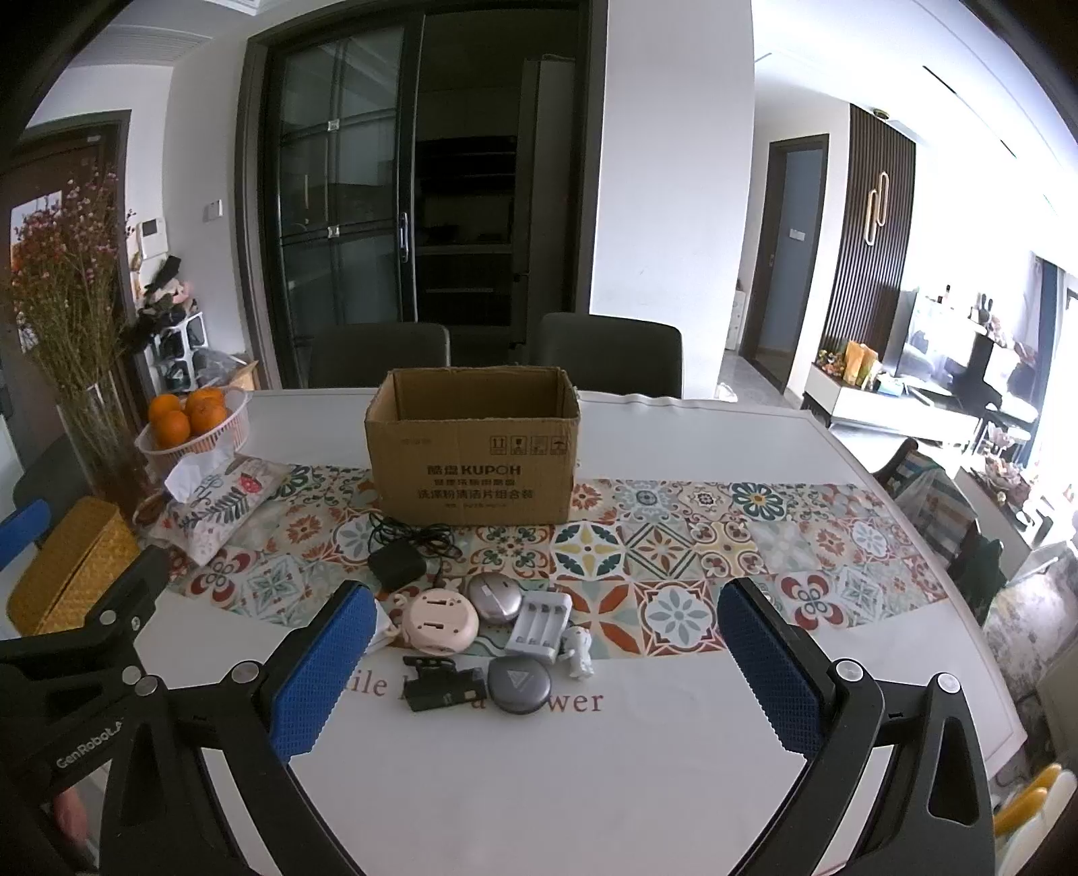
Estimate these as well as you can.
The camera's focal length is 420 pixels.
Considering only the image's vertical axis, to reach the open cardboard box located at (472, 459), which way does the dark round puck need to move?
up

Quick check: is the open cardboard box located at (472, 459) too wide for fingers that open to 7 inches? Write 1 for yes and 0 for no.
1

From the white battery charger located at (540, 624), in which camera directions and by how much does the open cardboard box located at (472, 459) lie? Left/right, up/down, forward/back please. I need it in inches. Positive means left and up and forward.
2.8, 6.3, 2.2

